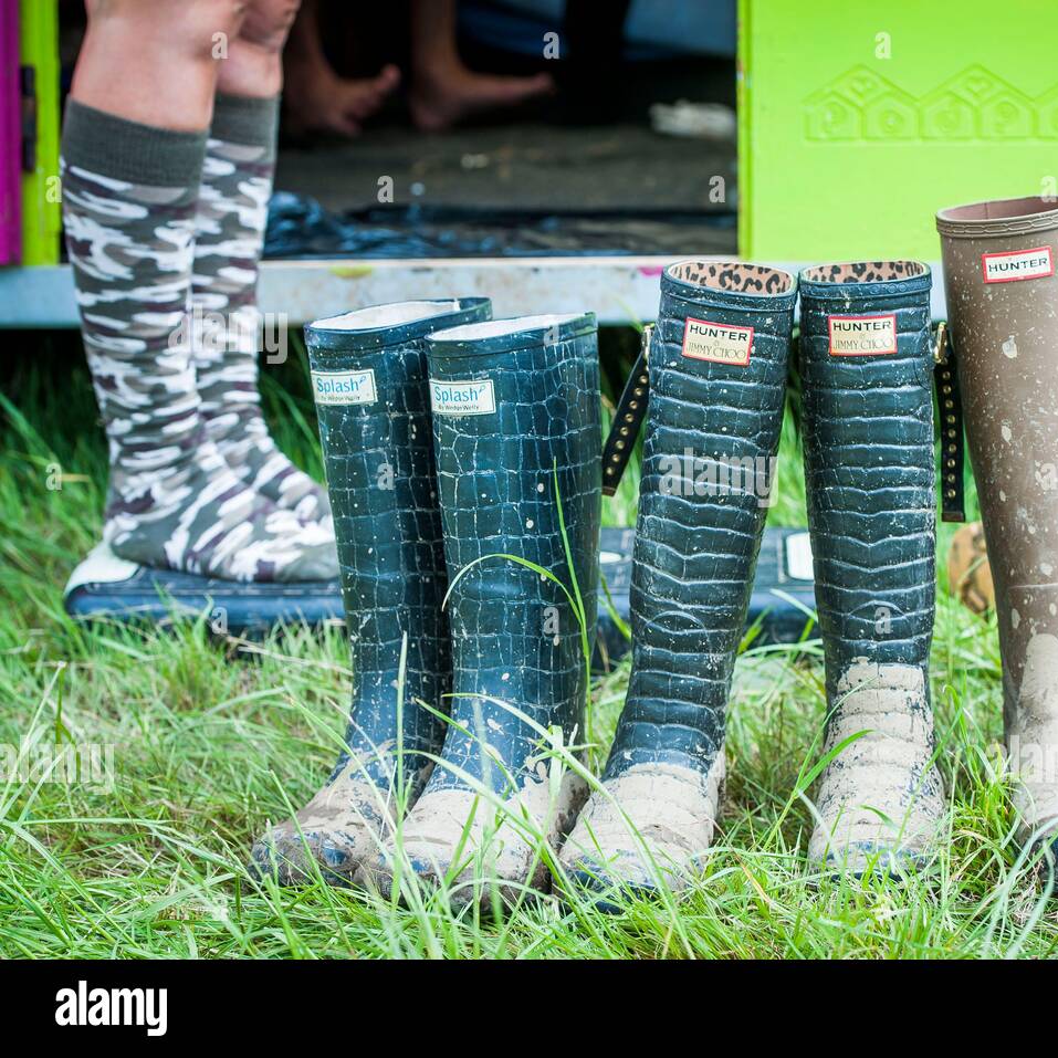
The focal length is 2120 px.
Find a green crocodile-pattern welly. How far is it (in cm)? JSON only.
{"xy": [871, 551], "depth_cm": 131.3}
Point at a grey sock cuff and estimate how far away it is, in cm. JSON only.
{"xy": [131, 148], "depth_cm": 166.2}
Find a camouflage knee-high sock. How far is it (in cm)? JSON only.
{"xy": [157, 364], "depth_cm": 174.0}
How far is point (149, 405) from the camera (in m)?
1.762
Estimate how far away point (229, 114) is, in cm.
180.2
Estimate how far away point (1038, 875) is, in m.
1.284
